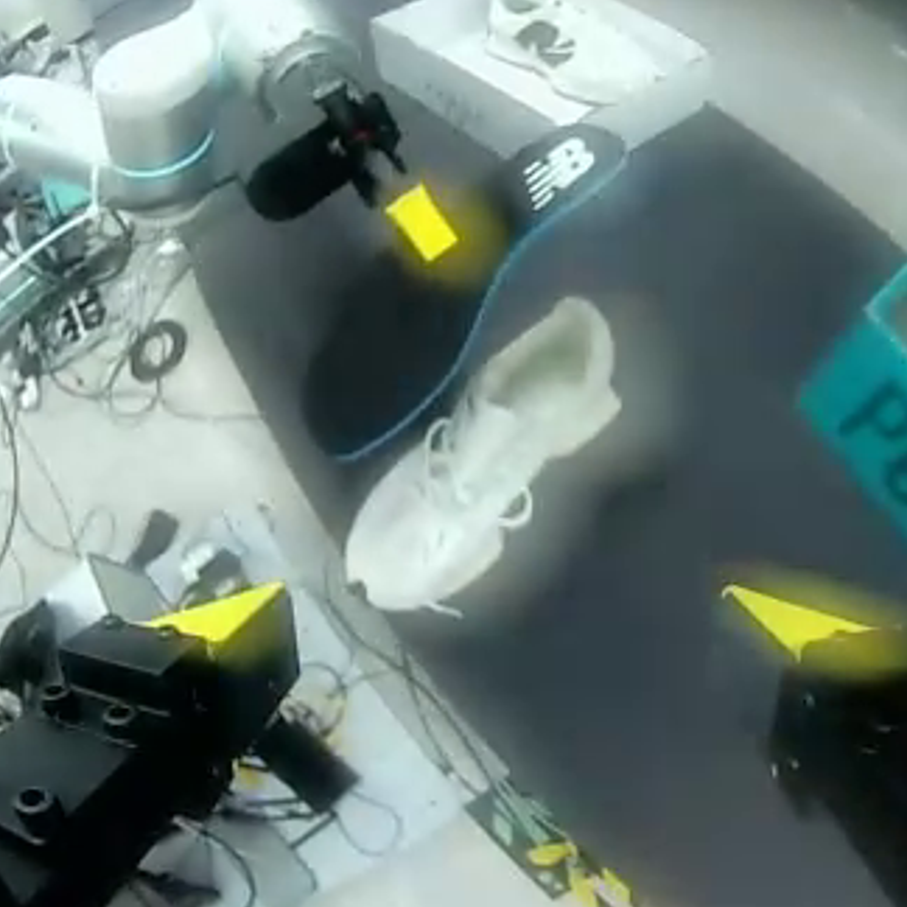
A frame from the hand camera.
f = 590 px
the sneaker at <471, 454> len:
27.7 cm
required jaw opening for the sneaker at <471, 454>:
8.8 cm
camera range to the sneaker at <471, 454>:
40.7 cm
